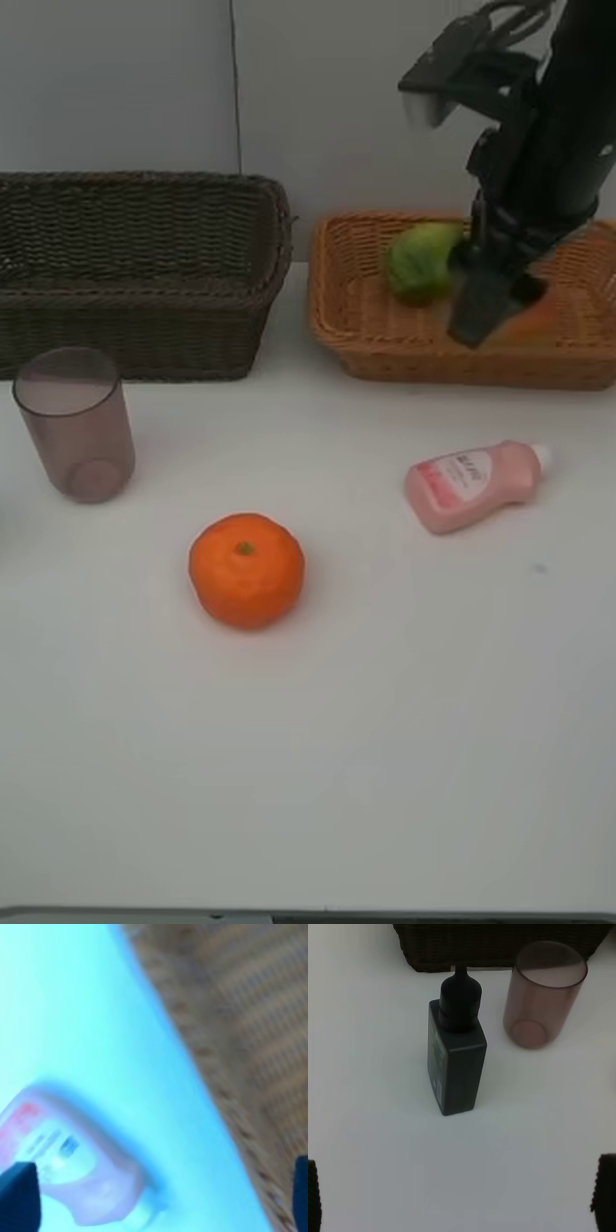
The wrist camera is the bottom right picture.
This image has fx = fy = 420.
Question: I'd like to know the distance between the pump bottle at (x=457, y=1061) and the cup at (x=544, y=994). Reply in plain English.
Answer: Looks like 11.2 cm.

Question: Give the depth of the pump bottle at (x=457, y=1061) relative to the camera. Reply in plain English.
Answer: The camera is 34.2 cm from the pump bottle at (x=457, y=1061).

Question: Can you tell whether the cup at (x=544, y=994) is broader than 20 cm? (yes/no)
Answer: No

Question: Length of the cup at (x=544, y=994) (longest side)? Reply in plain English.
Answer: Probably 11.2 cm.

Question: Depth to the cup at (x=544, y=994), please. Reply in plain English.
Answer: 38.9 cm or so.

